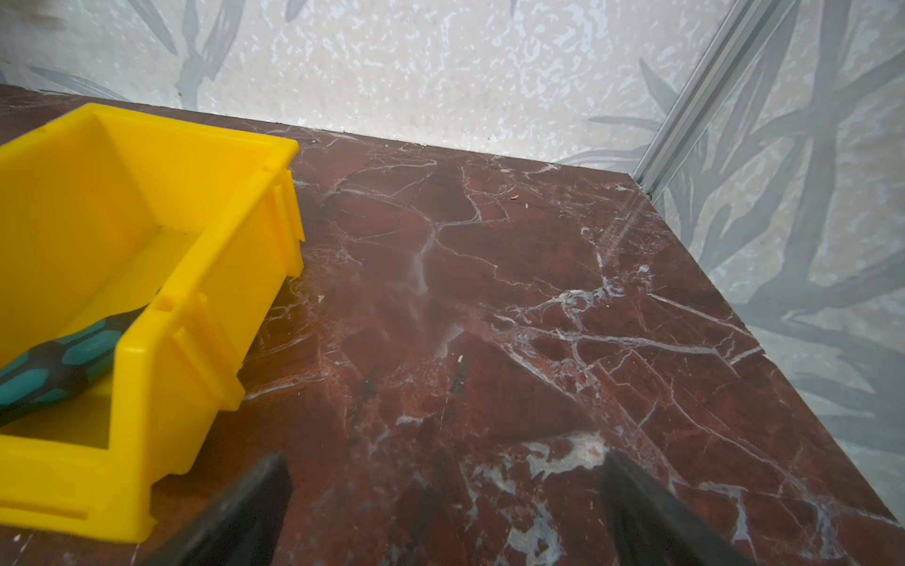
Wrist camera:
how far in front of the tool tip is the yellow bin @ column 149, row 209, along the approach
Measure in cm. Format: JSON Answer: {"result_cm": 15.3}
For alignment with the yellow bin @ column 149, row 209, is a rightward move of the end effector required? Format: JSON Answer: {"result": false}
